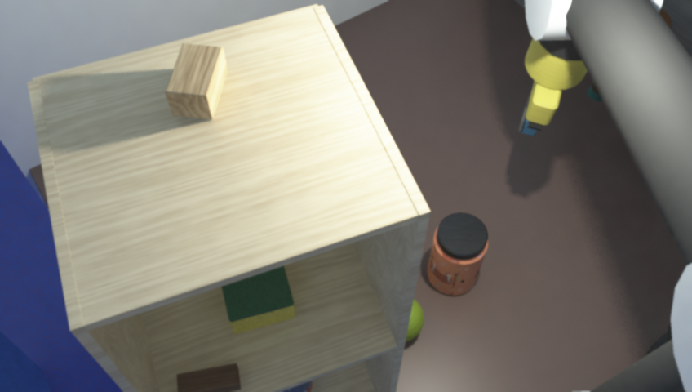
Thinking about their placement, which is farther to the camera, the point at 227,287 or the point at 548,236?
the point at 548,236

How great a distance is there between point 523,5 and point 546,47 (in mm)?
644

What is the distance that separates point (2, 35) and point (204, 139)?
590 mm

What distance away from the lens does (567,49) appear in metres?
0.762

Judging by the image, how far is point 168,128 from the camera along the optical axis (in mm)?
543

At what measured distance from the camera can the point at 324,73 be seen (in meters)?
0.574

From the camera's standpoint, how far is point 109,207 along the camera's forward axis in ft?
1.653

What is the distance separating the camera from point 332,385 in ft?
3.149

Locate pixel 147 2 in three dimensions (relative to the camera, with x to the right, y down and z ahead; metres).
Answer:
(-0.303, -0.296, 1.062)

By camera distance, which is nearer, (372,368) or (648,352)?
(372,368)

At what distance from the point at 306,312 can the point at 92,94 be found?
0.316 metres

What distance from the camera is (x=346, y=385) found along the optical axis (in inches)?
37.78

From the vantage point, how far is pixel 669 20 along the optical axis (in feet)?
3.431

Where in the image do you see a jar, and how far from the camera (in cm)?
(457,253), 94.0 cm

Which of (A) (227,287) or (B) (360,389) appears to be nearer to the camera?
(A) (227,287)

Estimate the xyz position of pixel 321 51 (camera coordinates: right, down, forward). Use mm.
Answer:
(-20, -122, 588)

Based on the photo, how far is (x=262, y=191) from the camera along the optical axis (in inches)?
20.13

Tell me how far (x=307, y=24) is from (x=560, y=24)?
0.883 ft
